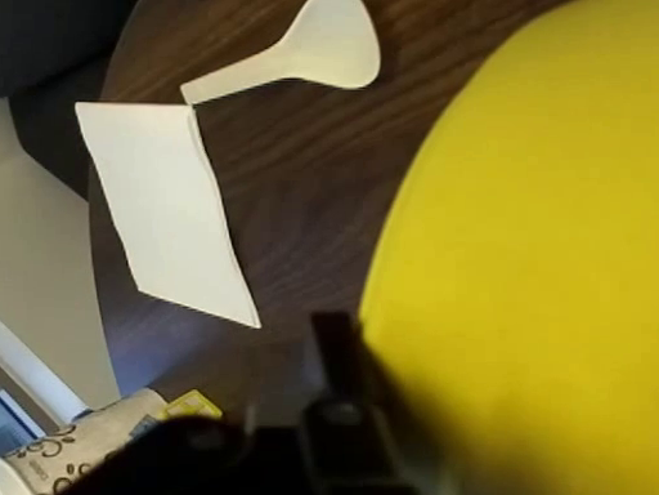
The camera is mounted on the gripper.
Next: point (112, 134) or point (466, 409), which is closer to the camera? Point (466, 409) is in front.
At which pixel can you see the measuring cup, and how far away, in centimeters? I can't spot any measuring cup.
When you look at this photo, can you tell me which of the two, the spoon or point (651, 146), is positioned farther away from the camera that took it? Looks like the spoon.
